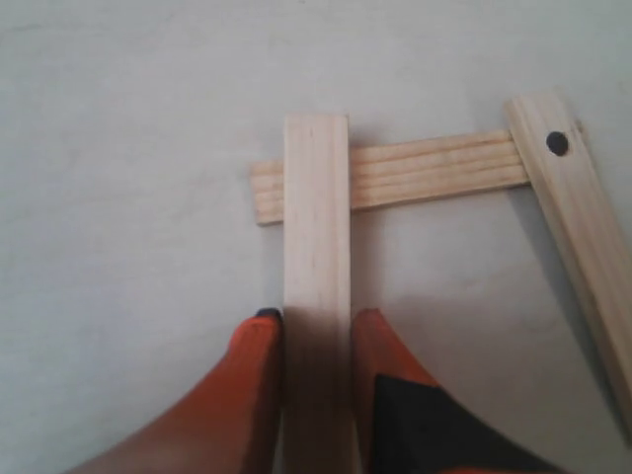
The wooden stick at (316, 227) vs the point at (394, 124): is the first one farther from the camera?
no
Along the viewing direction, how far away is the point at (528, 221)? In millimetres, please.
152 millimetres
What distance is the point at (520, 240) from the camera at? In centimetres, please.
15.1 centimetres
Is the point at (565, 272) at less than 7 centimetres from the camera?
no
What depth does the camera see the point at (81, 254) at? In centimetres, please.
12.7 centimetres
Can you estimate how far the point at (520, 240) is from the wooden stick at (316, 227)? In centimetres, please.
6.9 centimetres
